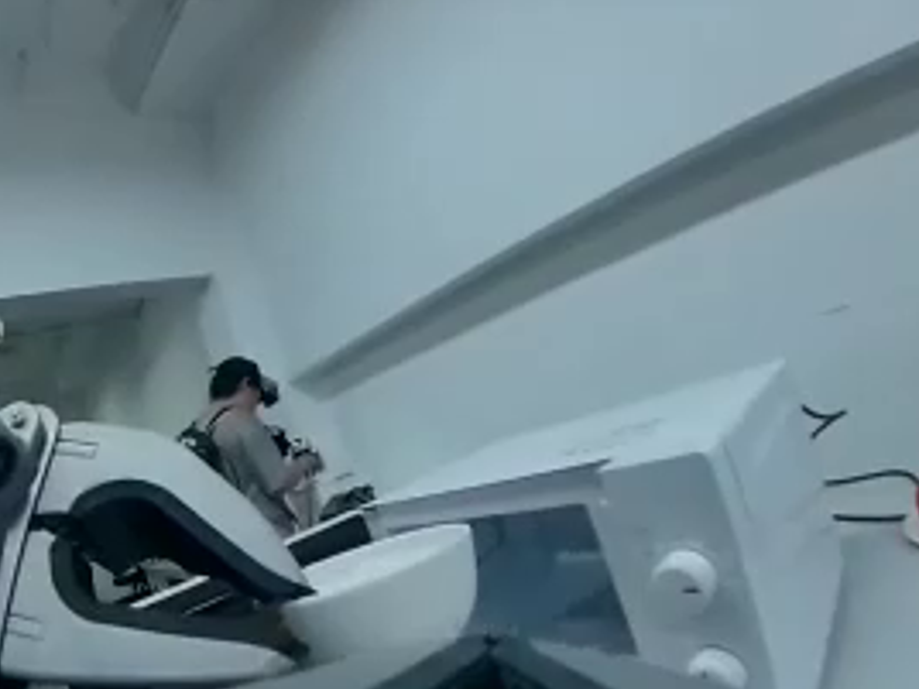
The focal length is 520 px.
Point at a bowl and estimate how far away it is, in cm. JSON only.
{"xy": [389, 591], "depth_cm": 17.1}
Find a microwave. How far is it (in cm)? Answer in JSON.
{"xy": [718, 502], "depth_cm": 29.3}
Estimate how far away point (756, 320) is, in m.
1.32
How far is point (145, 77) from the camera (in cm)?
203.1
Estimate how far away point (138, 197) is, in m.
2.21
